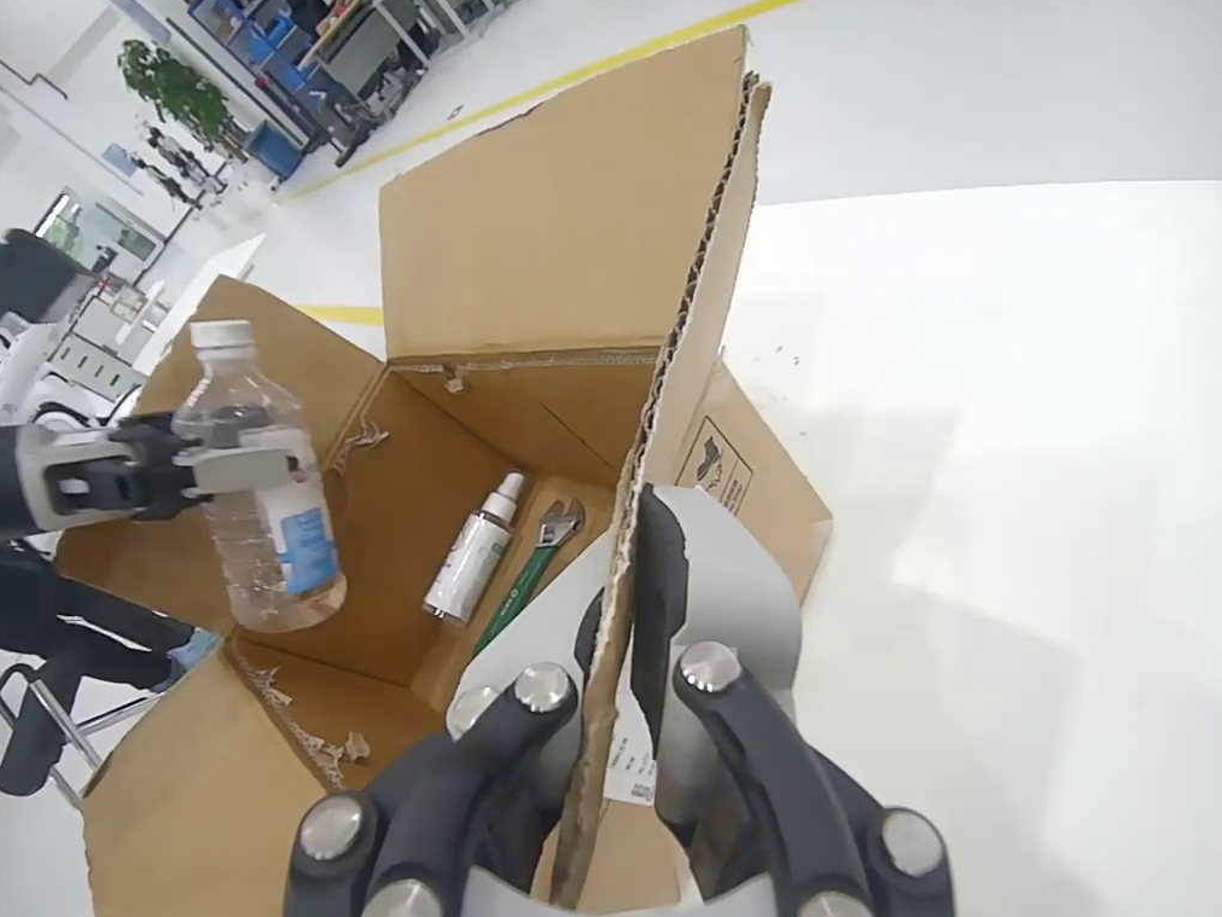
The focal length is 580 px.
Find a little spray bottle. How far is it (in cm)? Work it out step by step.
Position in the image: (477, 562)
Endpoints: (441, 617), (518, 472)
Span in pixels = √((518 - 441)² + (617 - 472)²) = 164 px
Real span ≈ 12.1 cm
Distance = focal length × real span / span in pixels = 580 × 12.1 / 164 = 42.8 cm
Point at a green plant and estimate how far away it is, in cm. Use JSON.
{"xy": [172, 102], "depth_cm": 484.2}
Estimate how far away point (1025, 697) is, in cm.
25.8
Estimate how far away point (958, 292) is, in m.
0.358
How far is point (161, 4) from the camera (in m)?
4.292
